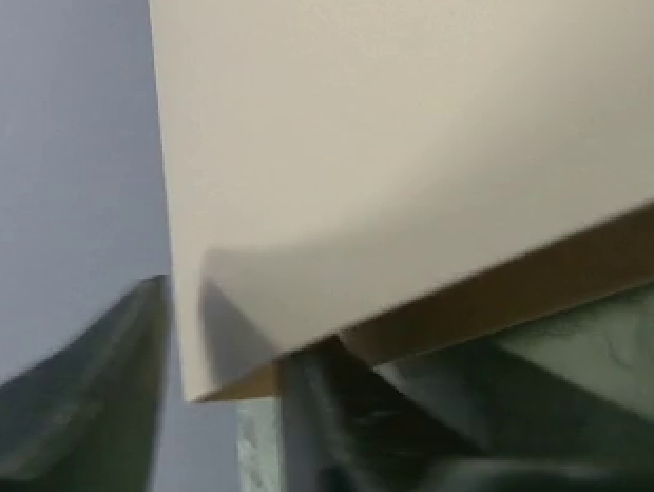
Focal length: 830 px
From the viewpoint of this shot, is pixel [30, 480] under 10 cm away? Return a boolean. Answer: True
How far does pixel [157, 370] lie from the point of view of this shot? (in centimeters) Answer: 13.4 cm
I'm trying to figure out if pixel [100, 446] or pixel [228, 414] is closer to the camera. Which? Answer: Pixel [100, 446]
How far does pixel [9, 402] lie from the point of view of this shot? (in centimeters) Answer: 8.7 cm
